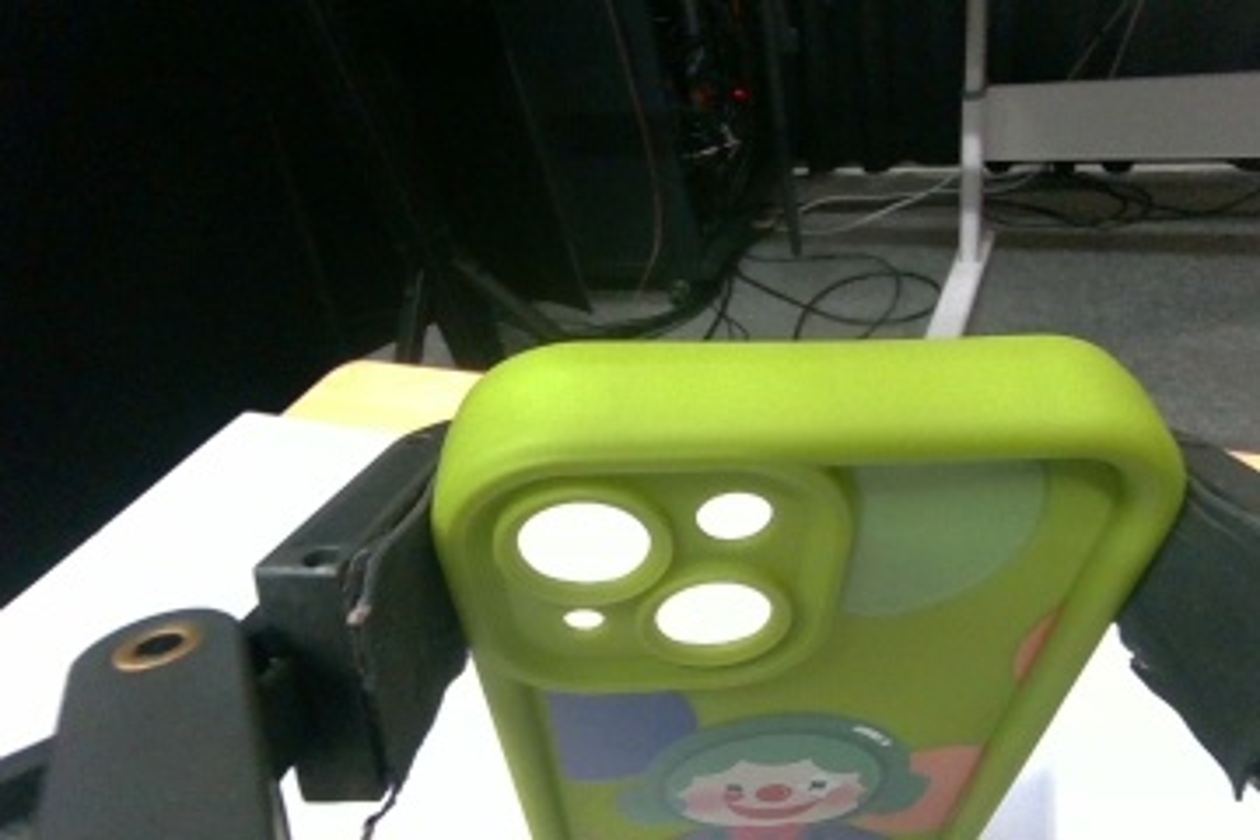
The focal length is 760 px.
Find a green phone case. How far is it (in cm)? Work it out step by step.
Location: (799, 547)
Endpoints: (454, 596), (1133, 585)
Span in pixels = √((1133 - 454)² + (596 - 585)²) = 679 px
Real span ≈ 7.1 cm
Distance from the camera = focal length · real span / span in pixels = 760 · 7.1 / 679 = 7.9 cm
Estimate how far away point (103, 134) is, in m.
1.02
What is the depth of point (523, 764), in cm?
9.7
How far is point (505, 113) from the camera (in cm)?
133.2
